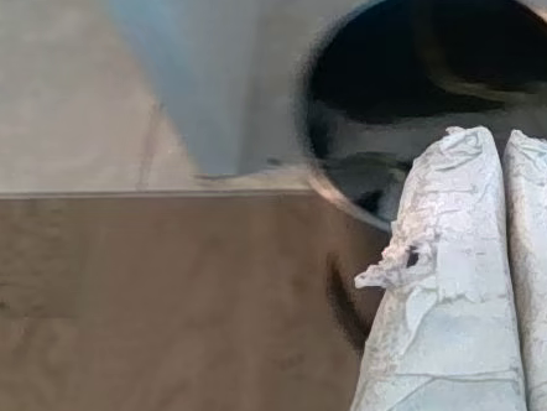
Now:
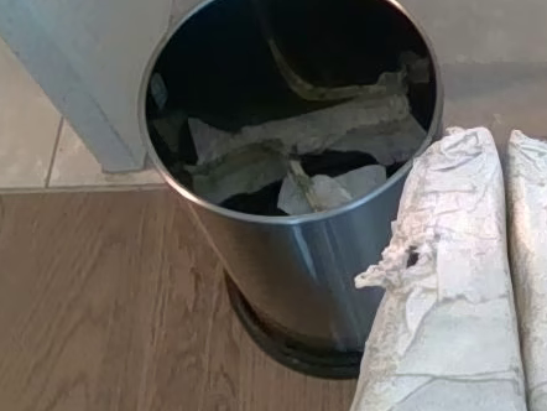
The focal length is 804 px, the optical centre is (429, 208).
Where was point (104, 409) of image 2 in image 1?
out of view
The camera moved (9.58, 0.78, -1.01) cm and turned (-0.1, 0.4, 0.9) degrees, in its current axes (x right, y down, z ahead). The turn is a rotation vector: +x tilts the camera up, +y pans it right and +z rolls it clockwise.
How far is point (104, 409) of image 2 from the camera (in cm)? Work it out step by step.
In image 1: out of view, so can't triangulate
Depth by eye: about 72.9 cm
